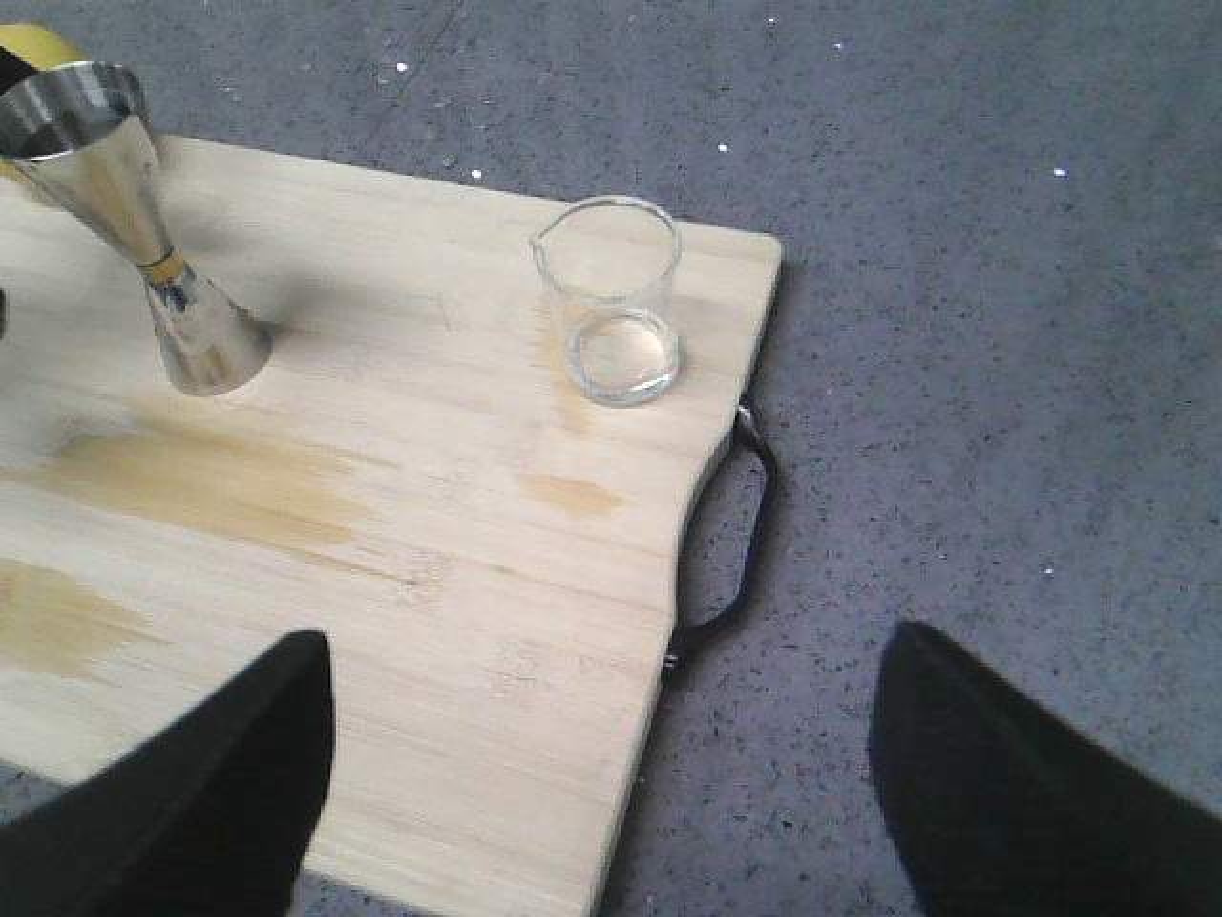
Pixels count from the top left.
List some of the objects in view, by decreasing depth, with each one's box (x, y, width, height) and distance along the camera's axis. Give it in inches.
1. yellow object: [0, 23, 86, 155]; 15.4 in
2. small glass beaker: [531, 195, 151, 212]; 15.2 in
3. wooden tray: [0, 138, 781, 779]; 12.2 in
4. silver metal jigger: [0, 61, 271, 334]; 11.0 in

